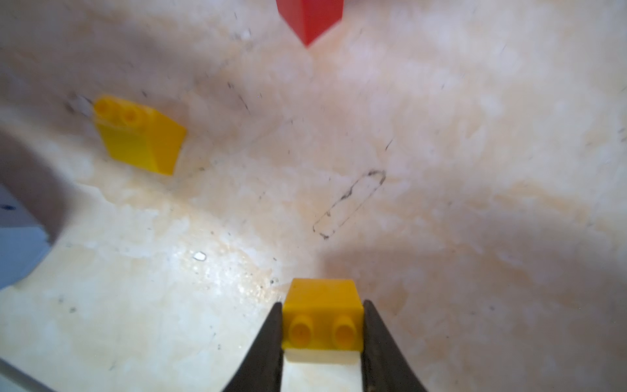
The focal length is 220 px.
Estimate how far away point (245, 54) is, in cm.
15.5
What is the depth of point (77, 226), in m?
0.144
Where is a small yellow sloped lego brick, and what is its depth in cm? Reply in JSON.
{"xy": [142, 136], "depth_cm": 12.0}
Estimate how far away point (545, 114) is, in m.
0.148
